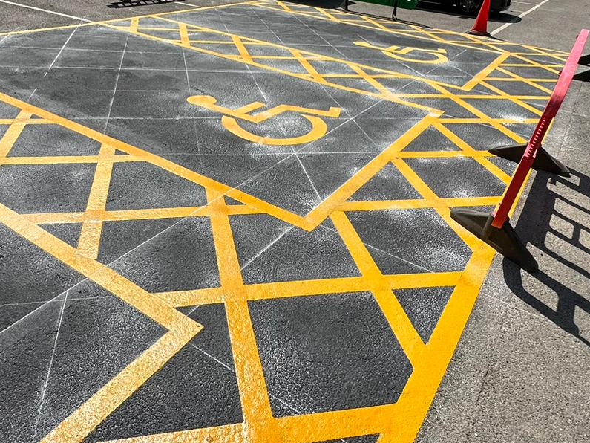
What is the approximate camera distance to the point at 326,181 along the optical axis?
4445mm

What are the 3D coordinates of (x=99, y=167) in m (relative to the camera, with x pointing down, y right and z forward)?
(-0.49, -1.77, 4.21)

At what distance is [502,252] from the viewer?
3.80 meters

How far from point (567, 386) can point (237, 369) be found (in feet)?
5.81

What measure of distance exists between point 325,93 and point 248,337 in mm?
4513

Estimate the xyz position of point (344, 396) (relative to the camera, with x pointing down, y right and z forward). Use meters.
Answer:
(0.88, 0.24, 2.55)

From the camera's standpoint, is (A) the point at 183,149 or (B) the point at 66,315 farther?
(A) the point at 183,149

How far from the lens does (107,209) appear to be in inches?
145

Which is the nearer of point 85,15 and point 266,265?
point 266,265

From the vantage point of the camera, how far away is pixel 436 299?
329 centimetres

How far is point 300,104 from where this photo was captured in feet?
19.9

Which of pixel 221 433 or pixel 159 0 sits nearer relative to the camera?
pixel 221 433

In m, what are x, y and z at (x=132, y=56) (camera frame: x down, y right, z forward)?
(-2.54, -2.51, 7.12)

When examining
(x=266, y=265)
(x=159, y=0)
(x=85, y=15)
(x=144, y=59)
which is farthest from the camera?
(x=159, y=0)

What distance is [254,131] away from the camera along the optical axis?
5.20 meters

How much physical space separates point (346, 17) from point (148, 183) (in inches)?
373

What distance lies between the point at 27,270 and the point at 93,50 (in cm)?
528

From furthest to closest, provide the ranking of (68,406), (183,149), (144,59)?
(144,59) → (183,149) → (68,406)

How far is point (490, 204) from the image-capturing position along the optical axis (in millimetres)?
4469

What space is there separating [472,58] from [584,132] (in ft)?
12.0

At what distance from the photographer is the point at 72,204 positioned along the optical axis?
3.68 m

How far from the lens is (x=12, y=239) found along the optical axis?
10.6ft

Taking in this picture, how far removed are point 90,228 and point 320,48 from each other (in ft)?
21.2
